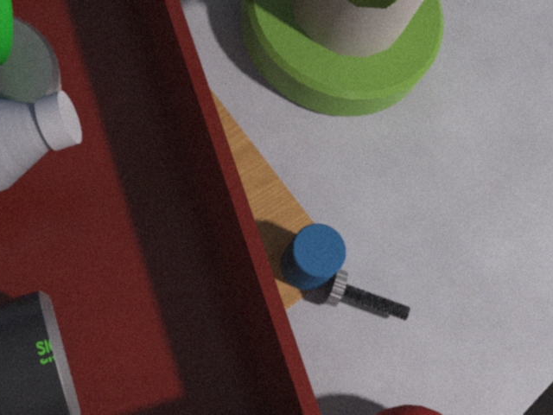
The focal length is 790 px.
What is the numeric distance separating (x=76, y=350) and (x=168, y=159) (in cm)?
13.5

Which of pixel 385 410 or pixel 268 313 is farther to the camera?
pixel 385 410

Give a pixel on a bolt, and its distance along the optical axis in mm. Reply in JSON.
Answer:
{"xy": [361, 296], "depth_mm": 502}

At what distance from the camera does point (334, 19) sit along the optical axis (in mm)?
503

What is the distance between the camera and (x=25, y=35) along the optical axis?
0.488m

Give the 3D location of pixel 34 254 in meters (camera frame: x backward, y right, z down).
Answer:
(-0.481, -0.147, 0.029)

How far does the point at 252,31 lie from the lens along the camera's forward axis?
53.5cm

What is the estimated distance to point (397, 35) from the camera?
531mm

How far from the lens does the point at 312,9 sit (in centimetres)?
51.2

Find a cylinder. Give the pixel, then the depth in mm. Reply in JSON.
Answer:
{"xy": [313, 257], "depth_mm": 480}

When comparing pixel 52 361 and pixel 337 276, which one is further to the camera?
pixel 337 276

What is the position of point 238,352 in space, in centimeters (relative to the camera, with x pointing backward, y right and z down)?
(-48.7, -2.4, 8.9)

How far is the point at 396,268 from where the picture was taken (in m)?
0.531

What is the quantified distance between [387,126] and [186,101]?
156 mm

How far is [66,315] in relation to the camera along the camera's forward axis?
0.474 metres

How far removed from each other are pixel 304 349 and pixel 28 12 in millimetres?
289

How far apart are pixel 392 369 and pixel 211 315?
0.123 meters

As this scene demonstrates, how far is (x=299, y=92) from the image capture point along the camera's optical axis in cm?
53.8
